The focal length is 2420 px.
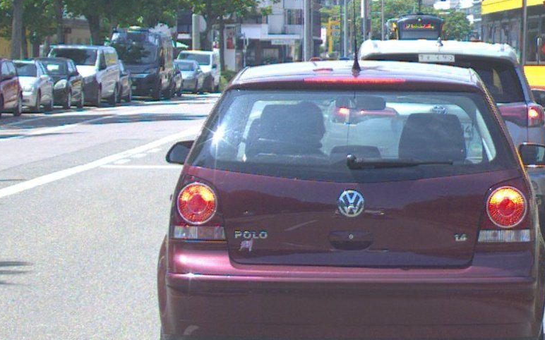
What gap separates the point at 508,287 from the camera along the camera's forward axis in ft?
31.3

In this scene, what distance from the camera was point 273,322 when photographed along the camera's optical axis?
31.5ft

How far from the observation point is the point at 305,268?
9.60 metres

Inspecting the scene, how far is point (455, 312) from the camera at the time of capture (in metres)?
9.53

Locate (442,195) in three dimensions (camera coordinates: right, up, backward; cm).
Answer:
(67, -10, -958)

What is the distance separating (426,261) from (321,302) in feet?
1.45

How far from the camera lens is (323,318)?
959cm

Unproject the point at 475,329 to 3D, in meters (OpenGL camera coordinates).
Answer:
(0.80, -0.62, -9.54)

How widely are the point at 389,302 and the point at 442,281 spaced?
0.85ft

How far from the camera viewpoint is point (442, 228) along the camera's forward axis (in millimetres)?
9574

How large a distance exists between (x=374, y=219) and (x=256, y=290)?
543 millimetres

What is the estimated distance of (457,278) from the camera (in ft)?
31.4

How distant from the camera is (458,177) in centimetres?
961

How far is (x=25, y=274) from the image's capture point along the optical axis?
54.1 feet

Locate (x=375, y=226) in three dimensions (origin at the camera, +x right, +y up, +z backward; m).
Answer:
(0.41, -0.22, -9.57)

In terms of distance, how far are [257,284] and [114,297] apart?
18.1 feet
